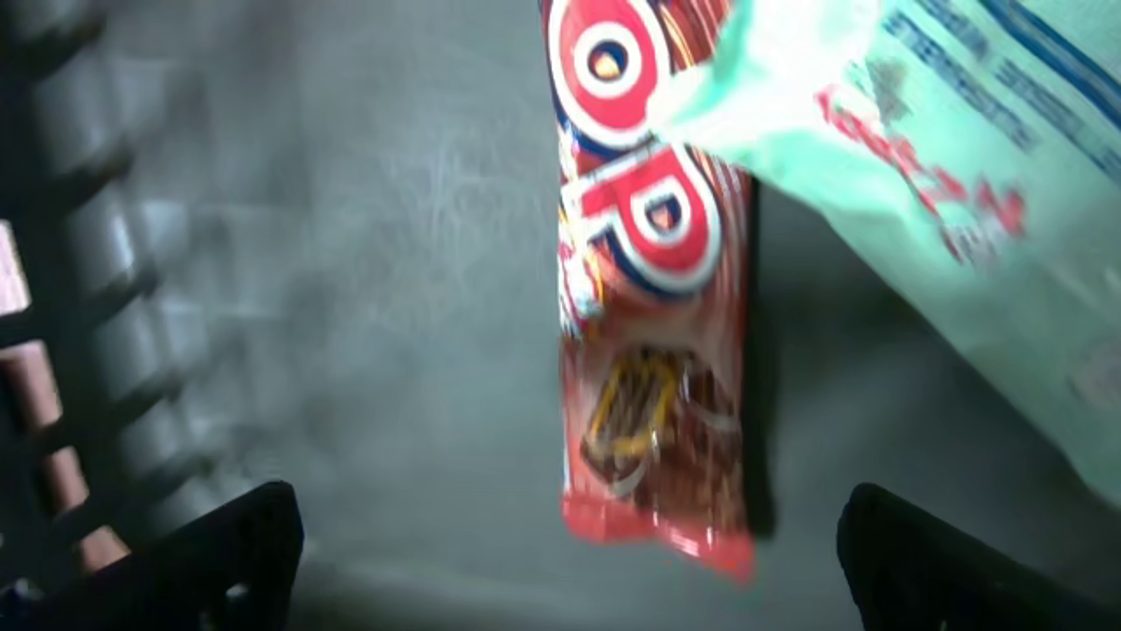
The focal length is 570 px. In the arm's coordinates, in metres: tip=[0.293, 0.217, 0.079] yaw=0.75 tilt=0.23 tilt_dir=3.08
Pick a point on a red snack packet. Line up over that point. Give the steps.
Red snack packet: at (657, 316)
Where the gripper would land: (590, 404)
Offset right in the picture ≈ 0.015 m
Offset up in the picture ≈ 0.024 m
Picture right, in the arm's axes = (cos(yaw), sin(yaw)) = (cos(0.75), sin(0.75)) = (0.732, 0.682)
Picture up, in the arm's axes = (-sin(yaw), cos(yaw)) = (-0.682, 0.732)
Move = offset right × picture right + offset up × picture up = 0.015 × (0.732, 0.682) + 0.024 × (-0.682, 0.732) = (-0.005, 0.028) m
New position = tip + move = (0.293, 0.217) + (-0.005, 0.028) = (0.288, 0.245) m
Distance to move = √((-0.005)² + 0.028²) = 0.028 m
Lined up to begin with (within 0.02 m)? 0.028 ≥ 0.02, so no
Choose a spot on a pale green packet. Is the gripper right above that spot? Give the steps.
Pale green packet: at (948, 158)
Where the gripper would land: (590, 404)
Offset right in the picture ≈ 0.062 m
Offset up in the picture ≈ 0.058 m
Picture right, in the arm's axes = (cos(yaw), sin(yaw)) = (cos(0.75), sin(0.75)) = (0.732, 0.682)
Picture up, in the arm's axes = (-sin(yaw), cos(yaw)) = (-0.682, 0.732)
Move = offset right × picture right + offset up × picture up = 0.062 × (0.732, 0.682) + 0.058 × (-0.682, 0.732) = (0.006, 0.085) m
New position = tip + move = (0.293, 0.217) + (0.006, 0.085) = (0.299, 0.302) m
Distance to move = √(0.006² + 0.085²) = 0.085 m
Lined up (within 0.02 m)? 0.085 ≥ 0.02, so no
